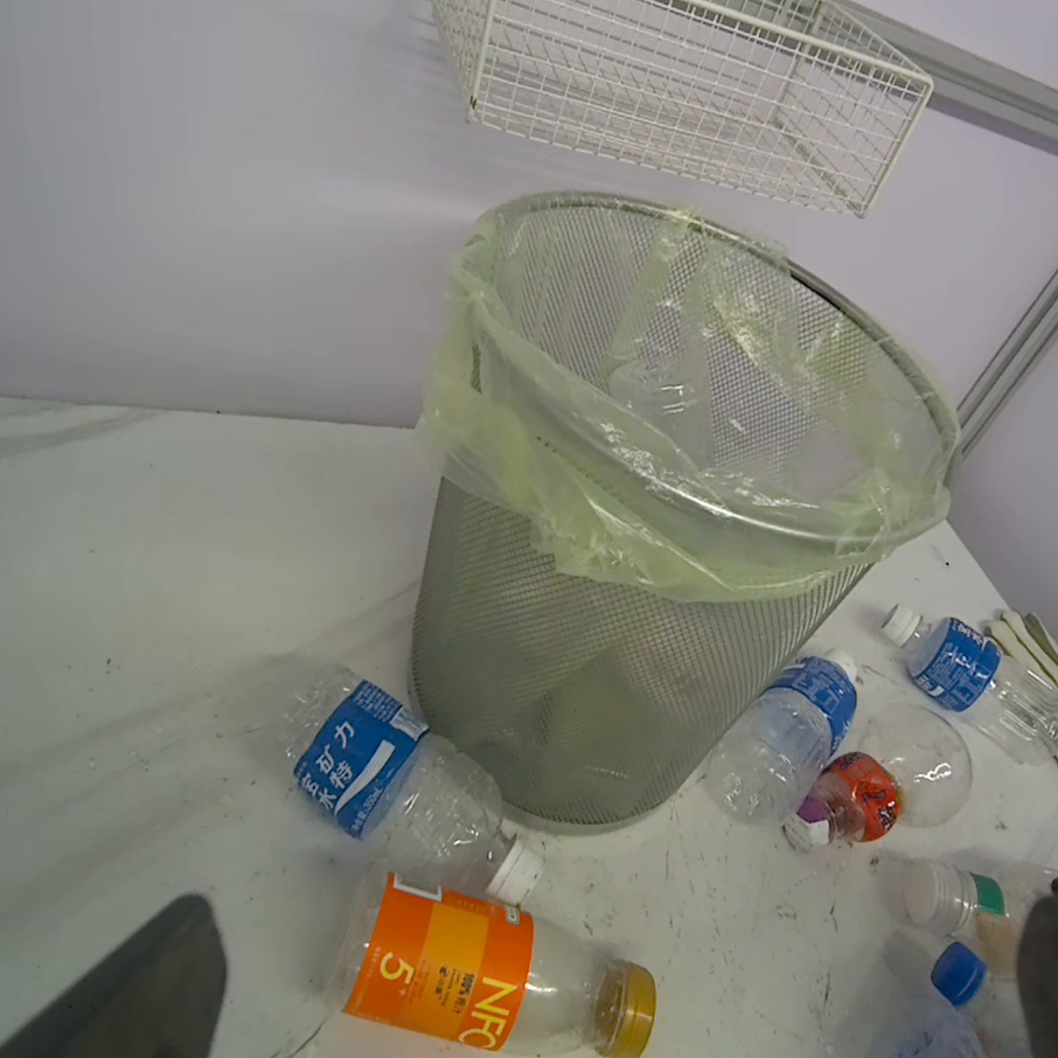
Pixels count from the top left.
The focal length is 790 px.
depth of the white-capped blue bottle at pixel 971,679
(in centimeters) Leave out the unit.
66

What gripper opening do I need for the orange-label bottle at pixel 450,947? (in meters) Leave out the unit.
0.07

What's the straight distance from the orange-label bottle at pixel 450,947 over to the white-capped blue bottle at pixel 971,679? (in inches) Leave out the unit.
19

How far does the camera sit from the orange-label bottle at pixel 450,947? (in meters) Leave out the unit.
0.36

